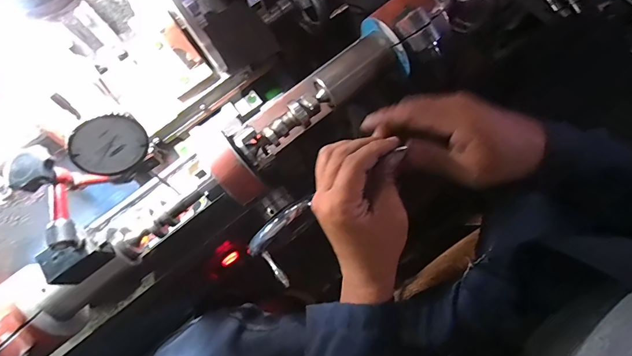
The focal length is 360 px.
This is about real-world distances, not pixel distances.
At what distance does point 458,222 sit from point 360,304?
432 mm

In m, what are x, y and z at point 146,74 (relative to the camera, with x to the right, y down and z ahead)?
(-0.247, -0.152, 0.518)

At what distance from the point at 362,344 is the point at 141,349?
80.0 centimetres

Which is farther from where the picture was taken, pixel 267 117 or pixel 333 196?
pixel 267 117

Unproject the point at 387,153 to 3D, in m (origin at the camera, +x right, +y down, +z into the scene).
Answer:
(0.061, -0.022, 0.301)

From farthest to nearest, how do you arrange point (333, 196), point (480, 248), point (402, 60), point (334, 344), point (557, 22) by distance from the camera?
1. point (557, 22)
2. point (480, 248)
3. point (402, 60)
4. point (334, 344)
5. point (333, 196)

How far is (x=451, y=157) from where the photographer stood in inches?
12.25

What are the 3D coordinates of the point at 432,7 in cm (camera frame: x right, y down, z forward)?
(12.1, -17.8, 35.7)

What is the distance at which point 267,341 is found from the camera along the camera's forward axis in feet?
1.35

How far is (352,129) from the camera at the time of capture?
2.977 ft

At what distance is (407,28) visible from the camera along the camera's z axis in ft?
1.13

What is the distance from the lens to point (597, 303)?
30.6 cm

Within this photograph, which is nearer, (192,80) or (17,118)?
(17,118)

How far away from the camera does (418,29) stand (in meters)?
0.34

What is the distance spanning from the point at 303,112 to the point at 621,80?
23.59 inches

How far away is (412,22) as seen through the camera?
0.34 metres

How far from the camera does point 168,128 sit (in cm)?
51.0

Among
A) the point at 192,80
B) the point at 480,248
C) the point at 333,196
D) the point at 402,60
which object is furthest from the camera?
the point at 480,248

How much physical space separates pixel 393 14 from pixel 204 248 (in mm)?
585

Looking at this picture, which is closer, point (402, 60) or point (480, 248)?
point (402, 60)

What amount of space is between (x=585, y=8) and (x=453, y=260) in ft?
1.72

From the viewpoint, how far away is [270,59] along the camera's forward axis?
549mm

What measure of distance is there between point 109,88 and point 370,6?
1117 millimetres
